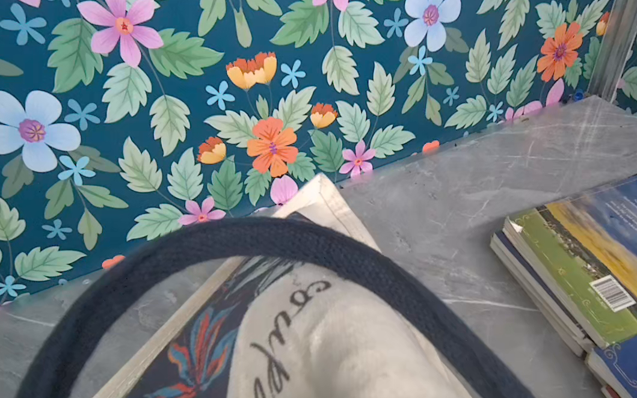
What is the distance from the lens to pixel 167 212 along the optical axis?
565 mm

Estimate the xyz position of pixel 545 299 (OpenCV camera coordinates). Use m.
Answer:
(0.214, 0.089, 0.358)

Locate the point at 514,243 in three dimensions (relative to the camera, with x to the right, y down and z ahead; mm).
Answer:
(199, 43, 393)

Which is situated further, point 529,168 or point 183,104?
point 529,168

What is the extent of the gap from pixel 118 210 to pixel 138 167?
0.06 m

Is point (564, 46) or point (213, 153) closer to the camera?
point (213, 153)

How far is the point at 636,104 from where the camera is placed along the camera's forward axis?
2.060ft

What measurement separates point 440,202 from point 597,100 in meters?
0.36

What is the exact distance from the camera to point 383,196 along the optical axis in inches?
22.61

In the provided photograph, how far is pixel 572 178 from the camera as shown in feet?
1.74

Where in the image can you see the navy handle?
(56, 370)

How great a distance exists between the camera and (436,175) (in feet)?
1.93

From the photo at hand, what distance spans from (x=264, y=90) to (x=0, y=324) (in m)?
0.41

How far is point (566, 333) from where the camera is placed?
34.2 cm

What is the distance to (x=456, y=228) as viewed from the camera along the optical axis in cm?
49.8

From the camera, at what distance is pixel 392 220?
1.742 feet

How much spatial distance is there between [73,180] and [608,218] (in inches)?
23.44
